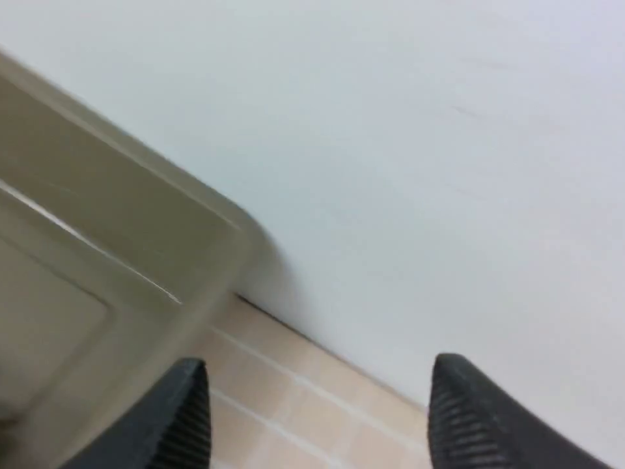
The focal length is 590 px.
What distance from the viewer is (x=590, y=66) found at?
21.7 centimetres

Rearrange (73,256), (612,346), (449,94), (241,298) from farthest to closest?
1. (241,298)
2. (73,256)
3. (612,346)
4. (449,94)

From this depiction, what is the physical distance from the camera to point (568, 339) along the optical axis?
324 millimetres

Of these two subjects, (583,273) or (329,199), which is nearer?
(583,273)

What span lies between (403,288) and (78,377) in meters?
0.209

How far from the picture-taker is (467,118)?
0.836 feet

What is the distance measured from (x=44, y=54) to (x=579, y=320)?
34.2 cm

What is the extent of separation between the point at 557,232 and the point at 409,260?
0.085 m

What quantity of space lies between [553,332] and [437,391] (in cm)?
24.1

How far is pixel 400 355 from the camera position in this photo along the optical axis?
0.410m

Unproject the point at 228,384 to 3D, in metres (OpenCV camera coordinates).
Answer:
(-0.057, 0.101, 0.395)

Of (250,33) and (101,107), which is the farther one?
(101,107)

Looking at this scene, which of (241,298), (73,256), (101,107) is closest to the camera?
(101,107)

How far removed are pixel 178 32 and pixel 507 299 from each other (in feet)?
0.727

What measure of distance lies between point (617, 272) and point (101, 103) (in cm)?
30.2

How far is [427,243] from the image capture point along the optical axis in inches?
12.55

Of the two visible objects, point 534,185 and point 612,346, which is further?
point 612,346

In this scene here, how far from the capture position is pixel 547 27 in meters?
0.214

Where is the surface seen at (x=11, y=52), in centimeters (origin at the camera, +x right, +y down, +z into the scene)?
(-19.0, -11.5, 37.3)

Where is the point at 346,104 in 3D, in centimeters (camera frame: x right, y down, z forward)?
(1.6, -6.1, 27.8)

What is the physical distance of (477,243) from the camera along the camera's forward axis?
303 millimetres

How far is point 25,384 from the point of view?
1.165ft

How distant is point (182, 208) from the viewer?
1.190 ft
